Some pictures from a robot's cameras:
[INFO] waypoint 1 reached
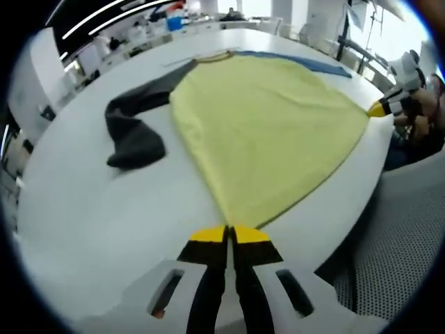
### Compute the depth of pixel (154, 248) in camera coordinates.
Approx. 11.6 centimeters.

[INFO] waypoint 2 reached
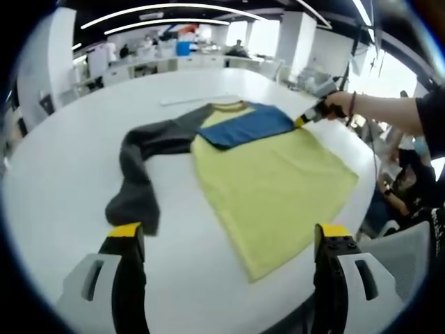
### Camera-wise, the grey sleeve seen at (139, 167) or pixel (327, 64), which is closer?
The grey sleeve seen at (139, 167).

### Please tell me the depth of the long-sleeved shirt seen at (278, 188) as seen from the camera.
Approx. 24.1 centimeters.

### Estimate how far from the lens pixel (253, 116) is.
Approx. 40.3 centimeters.

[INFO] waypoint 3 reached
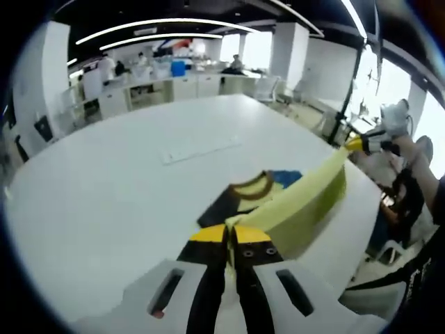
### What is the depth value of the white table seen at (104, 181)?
Approx. 33.7 centimeters.

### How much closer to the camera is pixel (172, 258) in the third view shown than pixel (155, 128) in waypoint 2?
5.2 centimeters.

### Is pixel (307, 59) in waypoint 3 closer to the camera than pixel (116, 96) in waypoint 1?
No.

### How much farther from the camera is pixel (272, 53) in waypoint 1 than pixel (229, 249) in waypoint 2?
20.6 centimeters.

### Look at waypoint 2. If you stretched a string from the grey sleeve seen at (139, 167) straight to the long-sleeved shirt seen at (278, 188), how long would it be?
Approx. 23.1 centimeters.

